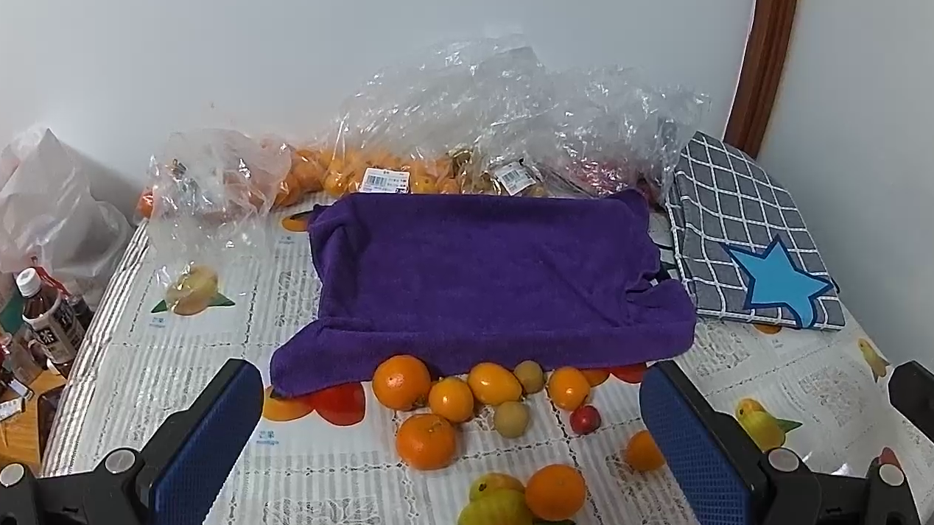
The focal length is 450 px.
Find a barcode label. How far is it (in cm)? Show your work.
Location: (380, 180)
Edges: (362, 180), (409, 180)
Size in the image = 409 - 362 = 47 px
Physical size ≈ 5.8 cm
Depth = focal length * physical size / size in the image = 450 * 5.8 / 47 = 55.5 cm
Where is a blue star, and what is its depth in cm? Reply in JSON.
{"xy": [777, 283], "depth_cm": 44.0}
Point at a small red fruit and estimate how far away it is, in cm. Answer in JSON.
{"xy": [585, 419], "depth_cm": 30.9}
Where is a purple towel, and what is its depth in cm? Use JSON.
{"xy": [454, 283], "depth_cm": 44.2}
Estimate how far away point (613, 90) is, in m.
0.473
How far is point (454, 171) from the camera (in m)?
0.572
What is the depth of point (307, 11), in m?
0.514
